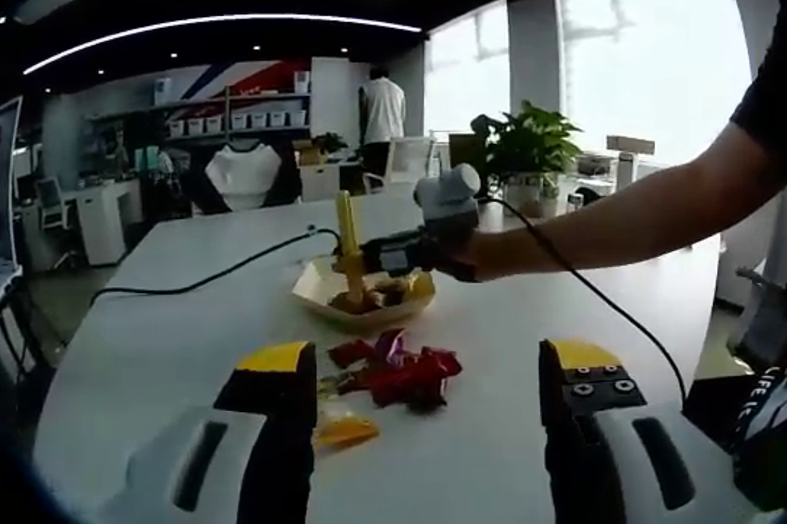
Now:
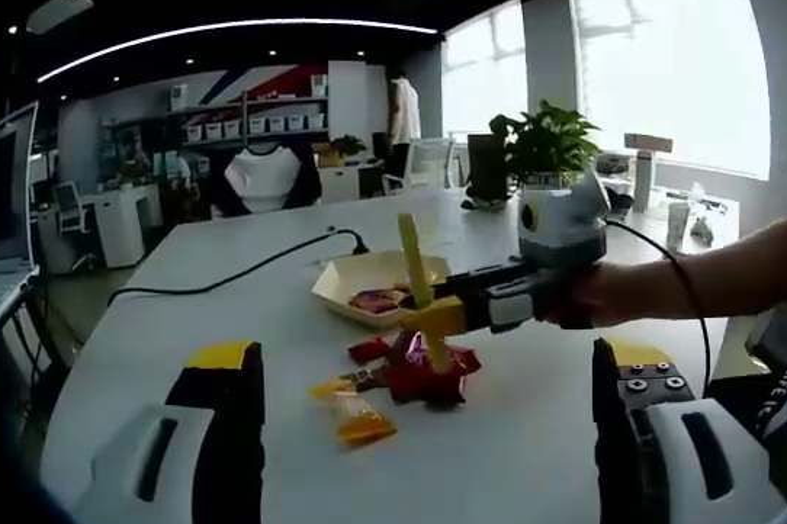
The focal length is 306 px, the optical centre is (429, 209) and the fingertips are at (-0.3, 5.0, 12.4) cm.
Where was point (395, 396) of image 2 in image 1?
[376, 398]
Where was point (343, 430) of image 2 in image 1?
[325, 433]
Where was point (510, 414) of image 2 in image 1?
[490, 417]
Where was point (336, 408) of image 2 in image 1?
[319, 411]
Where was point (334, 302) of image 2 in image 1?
[315, 303]
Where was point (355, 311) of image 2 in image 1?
[335, 312]
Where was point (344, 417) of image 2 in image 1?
[327, 420]
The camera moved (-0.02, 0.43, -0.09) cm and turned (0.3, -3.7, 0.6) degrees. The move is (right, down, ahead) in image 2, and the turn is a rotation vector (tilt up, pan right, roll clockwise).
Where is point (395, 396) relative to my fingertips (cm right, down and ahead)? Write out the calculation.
Match in image 1: (376, 398)
Lens distortion: too large to triangulate
Estimated depth ≈ 23.5 cm
Right of the camera ≈ -3.0 cm
Down from the camera ≈ 16.6 cm
From the fingertips = (right, down, depth) - fingertips = (-3.0, 16.6, 23.5) - (-0.3, 5.0, 12.4) = (-2.7, 11.6, 11.1) cm
If I closed now, would that point be between the fingertips? no
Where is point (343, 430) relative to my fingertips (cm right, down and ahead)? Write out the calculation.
Match in image 1: (325, 433)
Lens distortion: too large to triangulate
Estimated depth ≈ 18.3 cm
Right of the camera ≈ -6.6 cm
Down from the camera ≈ 17.0 cm
From the fingertips = (right, down, depth) - fingertips = (-6.6, 17.0, 18.3) - (-0.3, 5.0, 12.4) = (-6.3, 12.0, 5.9) cm
If I closed now, would that point be between the fingertips? no
